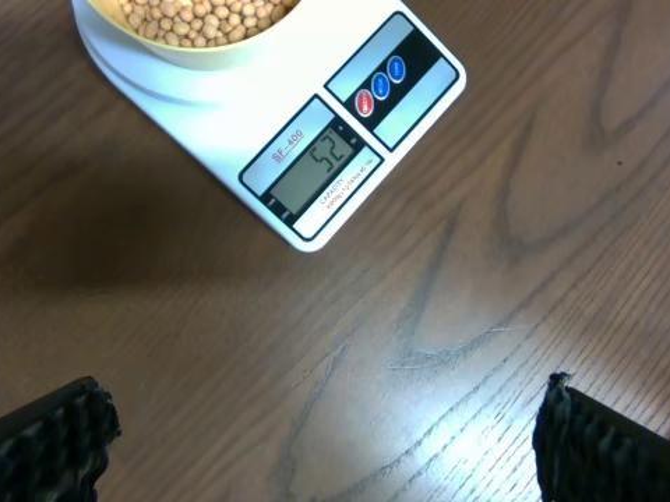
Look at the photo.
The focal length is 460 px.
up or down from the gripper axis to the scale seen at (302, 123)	up
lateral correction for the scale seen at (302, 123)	left
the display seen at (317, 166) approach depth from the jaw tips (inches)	7
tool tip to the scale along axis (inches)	8
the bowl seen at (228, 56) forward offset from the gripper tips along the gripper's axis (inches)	7
